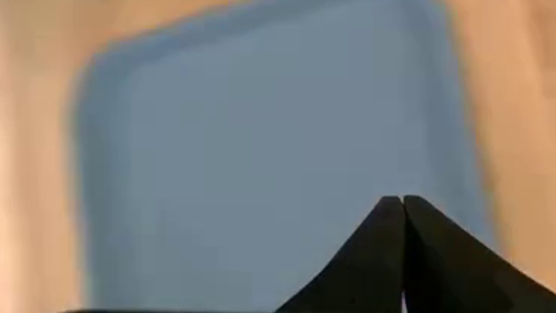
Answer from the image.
* **the point at (333,37) depth value:** 36.7 cm.
* **deeper of the point at (355,265) and the point at (511,37):** The point at (511,37).
* **Euclidean distance the point at (454,268) to the point at (355,265):** 1.4 cm.
* **larger camera distance the point at (470,191) or the point at (454,268):** The point at (470,191).
* **the point at (168,292) camera distance:** 41.4 cm.
* **camera depth of the point at (517,109):** 31.0 cm.
